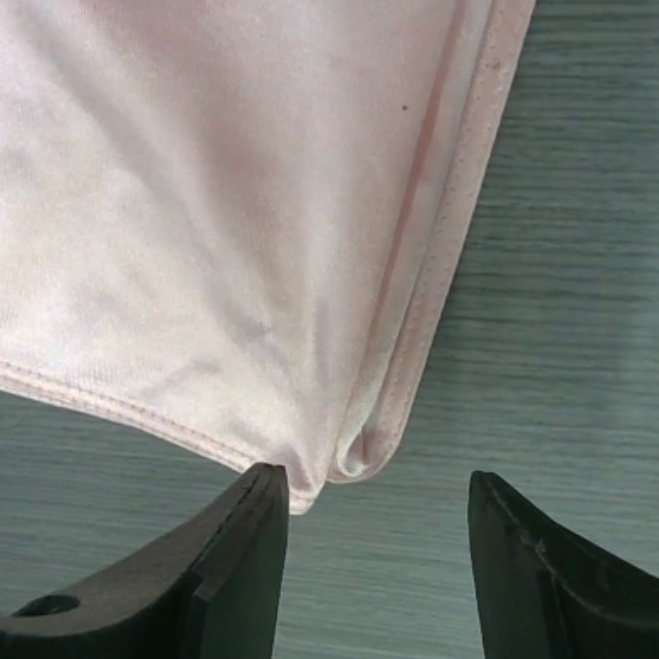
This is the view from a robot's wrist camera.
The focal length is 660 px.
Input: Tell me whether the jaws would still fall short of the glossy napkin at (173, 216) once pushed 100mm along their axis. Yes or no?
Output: No.
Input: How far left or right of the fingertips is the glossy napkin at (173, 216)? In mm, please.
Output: Seen from the wrist camera, the glossy napkin at (173, 216) is offset from the fingertips by 50mm to the left.
